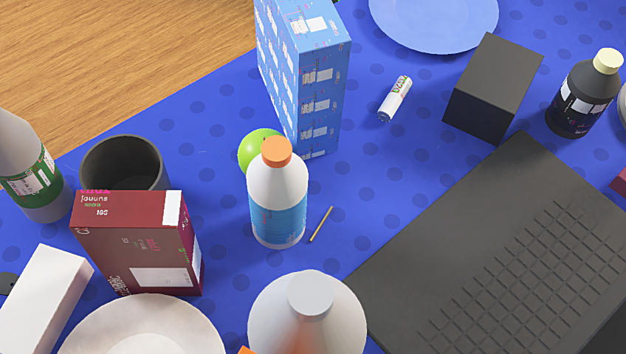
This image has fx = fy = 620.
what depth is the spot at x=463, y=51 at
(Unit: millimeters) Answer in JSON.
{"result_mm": 898}
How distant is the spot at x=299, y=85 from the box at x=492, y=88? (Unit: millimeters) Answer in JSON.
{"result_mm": 264}
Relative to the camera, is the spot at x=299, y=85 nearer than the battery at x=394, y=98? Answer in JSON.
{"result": true}
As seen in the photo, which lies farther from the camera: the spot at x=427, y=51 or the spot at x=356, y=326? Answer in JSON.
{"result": "spot at x=427, y=51"}
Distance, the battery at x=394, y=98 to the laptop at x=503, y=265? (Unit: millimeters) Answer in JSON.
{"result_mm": 259}
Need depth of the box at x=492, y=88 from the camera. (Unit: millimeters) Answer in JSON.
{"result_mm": 771}
